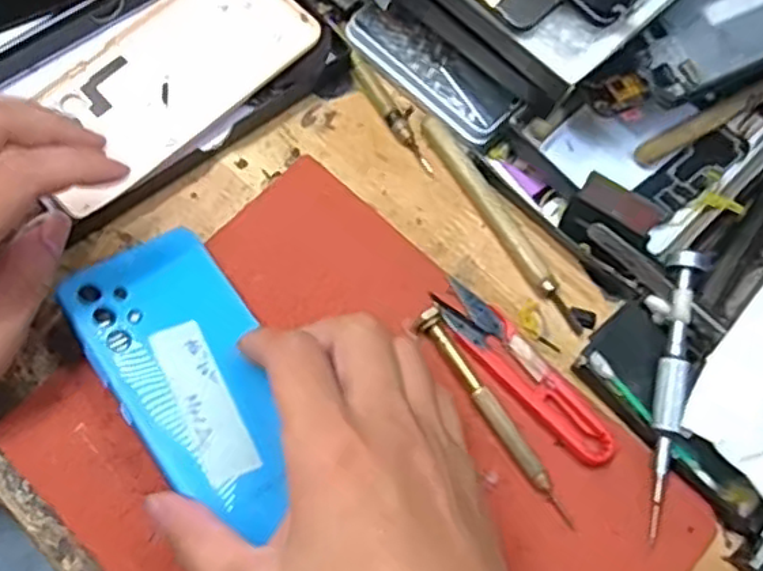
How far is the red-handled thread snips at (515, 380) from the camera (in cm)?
34.3
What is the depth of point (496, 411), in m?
0.327
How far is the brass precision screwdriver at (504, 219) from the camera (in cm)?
37.1
